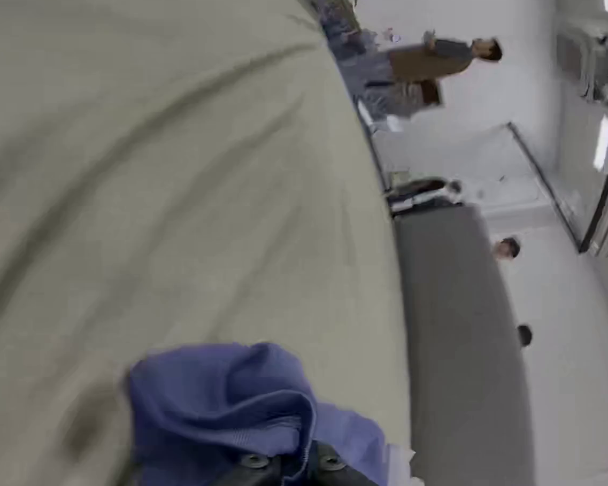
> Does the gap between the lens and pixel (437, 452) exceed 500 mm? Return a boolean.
true
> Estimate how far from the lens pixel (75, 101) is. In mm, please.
102 mm
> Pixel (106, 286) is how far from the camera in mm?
107 mm
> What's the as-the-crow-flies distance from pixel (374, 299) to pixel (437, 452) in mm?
775 mm
